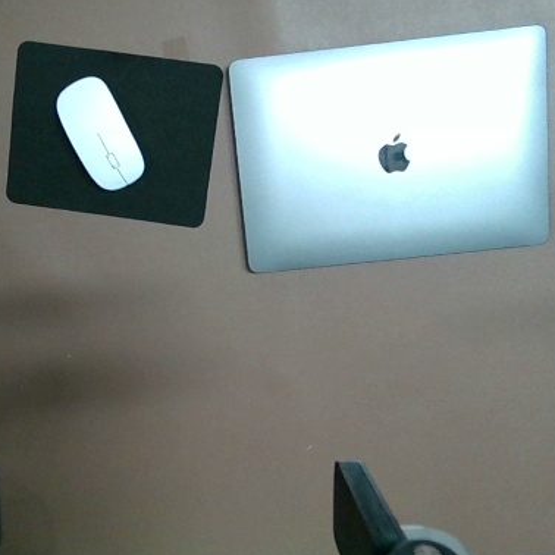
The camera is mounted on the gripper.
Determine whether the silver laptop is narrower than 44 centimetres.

Yes

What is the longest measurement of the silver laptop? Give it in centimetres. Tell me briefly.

Looks like 30.3 centimetres.

